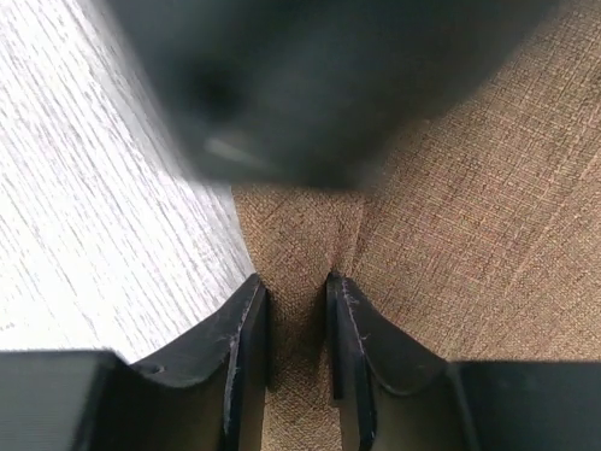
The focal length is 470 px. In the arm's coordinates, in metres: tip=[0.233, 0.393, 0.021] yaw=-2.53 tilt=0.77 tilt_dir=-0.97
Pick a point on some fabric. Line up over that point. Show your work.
Fabric: at (523, 230)
Where the gripper would land: (301, 290)
Gap right in the picture ≈ 0.072 m
Gap up in the picture ≈ 0.019 m
Picture right, in the arm's axes = (cos(yaw), sin(yaw)) = (cos(-2.53), sin(-2.53)) = (-0.819, -0.574)
Picture up, in the arm's axes = (-sin(yaw), cos(yaw)) = (0.574, -0.819)
Move = gap right · picture right + gap up · picture up = 0.072 · (-0.819, -0.574) + 0.019 · (0.574, -0.819) = (-0.048, -0.057) m
New position = tip + move = (0.233, 0.393) + (-0.048, -0.057) = (0.185, 0.336) m
Length of the move = √((-0.048)² + (-0.057)²) = 0.075 m
Lined up to begin with (within 0.02 m)? 0.075 ≥ 0.02, so no
